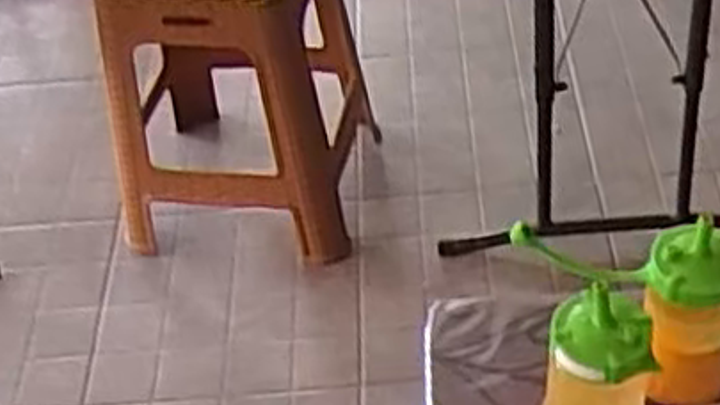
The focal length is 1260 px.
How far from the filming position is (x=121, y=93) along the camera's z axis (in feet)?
5.913

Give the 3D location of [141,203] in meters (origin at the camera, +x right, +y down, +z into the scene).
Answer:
(-0.339, 0.001, 1.984)

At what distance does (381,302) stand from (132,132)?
443 mm

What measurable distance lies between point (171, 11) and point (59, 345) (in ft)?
1.747

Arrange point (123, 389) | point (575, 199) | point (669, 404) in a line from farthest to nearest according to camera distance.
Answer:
point (575, 199), point (123, 389), point (669, 404)

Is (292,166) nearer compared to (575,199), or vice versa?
(292,166)

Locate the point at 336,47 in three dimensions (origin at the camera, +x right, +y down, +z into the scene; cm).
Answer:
(-3.7, -25.3, 204.9)

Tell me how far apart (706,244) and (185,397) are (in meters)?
1.159

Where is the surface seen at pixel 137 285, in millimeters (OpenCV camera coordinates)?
(-342, 127, 1971)

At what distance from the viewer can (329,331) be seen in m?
1.869

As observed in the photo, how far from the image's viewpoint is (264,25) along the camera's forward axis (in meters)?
1.643

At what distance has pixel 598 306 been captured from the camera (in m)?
0.723

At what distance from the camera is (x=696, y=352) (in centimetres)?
78.3

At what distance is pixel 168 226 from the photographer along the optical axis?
6.809ft

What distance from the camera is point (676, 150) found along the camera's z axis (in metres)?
2.018

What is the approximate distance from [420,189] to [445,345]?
4.198 ft

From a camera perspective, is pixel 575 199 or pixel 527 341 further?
pixel 575 199

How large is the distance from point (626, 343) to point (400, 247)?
1.262 meters

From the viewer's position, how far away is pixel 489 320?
35.13 inches

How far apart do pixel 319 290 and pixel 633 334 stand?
1.246 meters

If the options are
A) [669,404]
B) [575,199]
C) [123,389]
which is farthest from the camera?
[575,199]

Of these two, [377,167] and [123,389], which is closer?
[123,389]

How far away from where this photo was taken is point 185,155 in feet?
7.113
